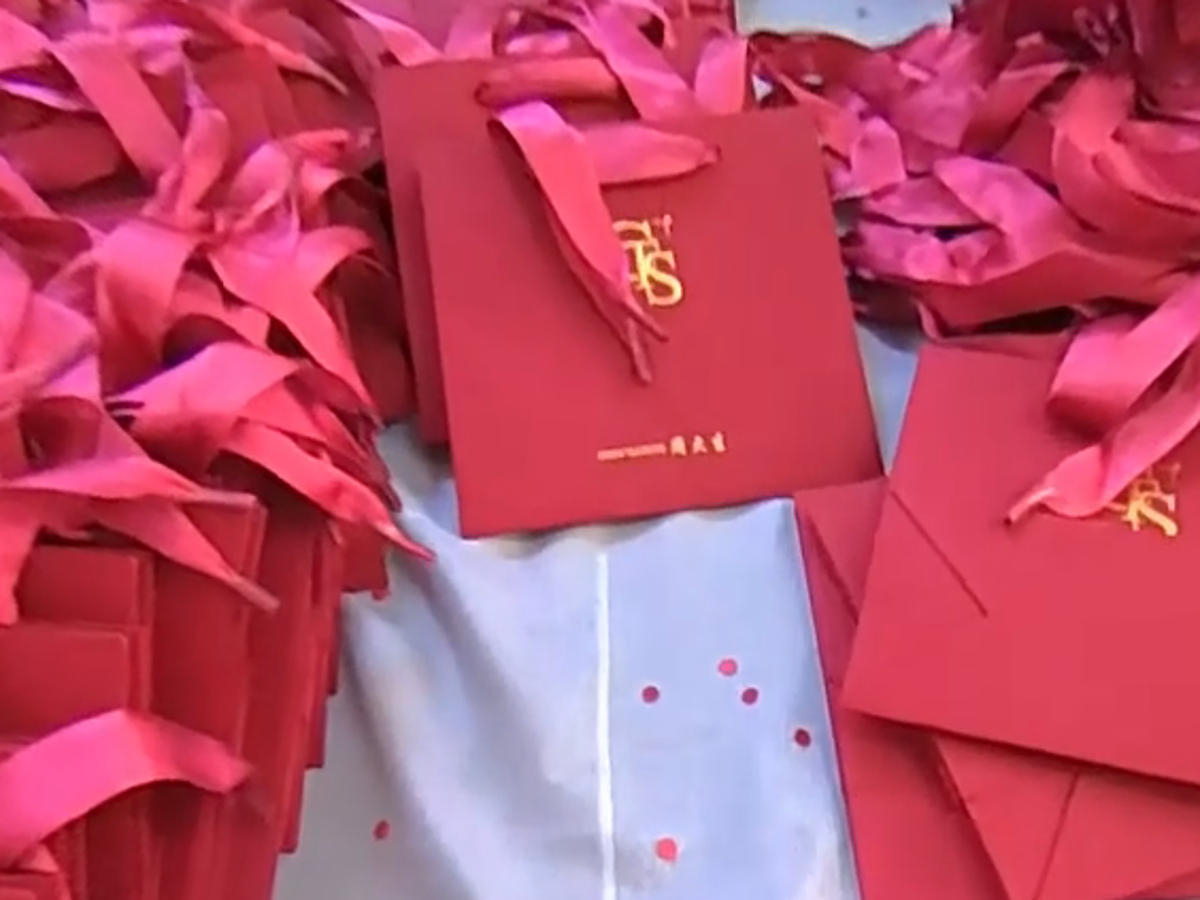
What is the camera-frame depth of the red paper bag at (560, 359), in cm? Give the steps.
Edges: (411, 302), (850, 302)
Actual span across the view ≈ 14.7 cm
Span in pixels = 850 - 411 = 439 px
Focal length ≈ 1190 px
Distance from the camera = focal length * actual span / span in pixels = 1190 * 14.7 / 439 = 39.8 cm
